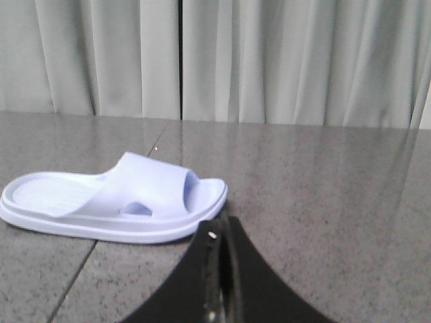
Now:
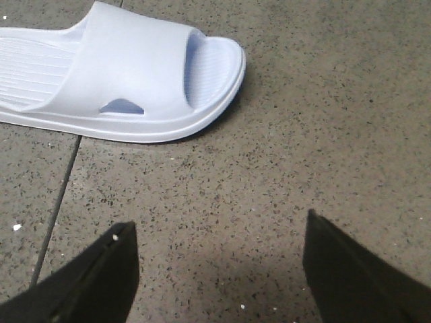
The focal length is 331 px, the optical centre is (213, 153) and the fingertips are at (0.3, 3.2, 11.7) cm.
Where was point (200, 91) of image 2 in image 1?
[194, 205]
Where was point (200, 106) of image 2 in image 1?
[194, 211]
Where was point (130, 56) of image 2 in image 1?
[147, 178]
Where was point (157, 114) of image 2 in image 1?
[162, 215]
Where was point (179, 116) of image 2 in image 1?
[178, 216]
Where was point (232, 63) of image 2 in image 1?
[218, 189]
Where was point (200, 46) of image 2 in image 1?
[195, 185]
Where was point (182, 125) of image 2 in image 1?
[180, 224]
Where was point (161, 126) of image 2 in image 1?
[165, 224]
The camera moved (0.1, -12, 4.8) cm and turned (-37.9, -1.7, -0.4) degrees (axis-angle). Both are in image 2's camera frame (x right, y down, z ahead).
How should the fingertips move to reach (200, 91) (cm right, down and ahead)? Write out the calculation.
Match in image 1: (194, 205)
Lens distortion: small
With the camera's turn undone = (194, 205) rotated by (37.9, 1.7, 0.4) degrees = (203, -30)
Disparity in y = -30 - 91 = -121 px
Pixels from centre = -30 - 153 = -183 px
Depth = (focal length × move down - pixels from centre × move ahead) / disparity = (331 × (-12) - (-183) × 4.8) / (-121) = (-3972 - (-878.4)) / (-121) = -3093.6 / (-121) = 25.6 cm
Right of the camera = (x - centre x) × depth / focal length = (200 - 213) × 25.6 / 331 = -1.0 cm
Down from the camera = (y - centre y) × depth / focal length = (91 - 153) × 25.6 / 331 = -4.8 cm
From the fingertips = (right, down, depth) - fingertips = (-1.0, -4.8, 25.6) - (0.3, 3.2, 11.7) = (-1.3, -8.0, 13.9) cm
Between the fingers? no
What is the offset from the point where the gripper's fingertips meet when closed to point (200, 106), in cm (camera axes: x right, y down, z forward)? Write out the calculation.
Match in image 1: (194, 211)
Lens distortion: small
With the camera's turn undone = (194, 211) rotated by (37.9, 1.7, 0.4) degrees = (203, -23)
Disparity in y = -23 - 106 = -129 px
Pixels from centre = -23 - 153 = -176 px
Depth = (focal length × move down - pixels from centre × move ahead) / disparity = (331 × (-12) - (-176) × 4.8) / (-129) = (-3972 - (-844.8)) / (-129) = -3127.2 / (-129) = 24.2 cm
Right of the camera = (x - centre x) × depth / focal length = (200 - 213) × 24.2 / 331 = -1.0 cm
Down from the camera = (y - centre y) × depth / focal length = (106 - 153) × 24.2 / 331 = -3.4 cm
From the fingertips = (right, down, depth) - fingertips = (-1.0, -3.4, 24.2) - (0.3, 3.2, 11.7) = (-1.3, -6.6, 12.5) cm
Between the fingers? no
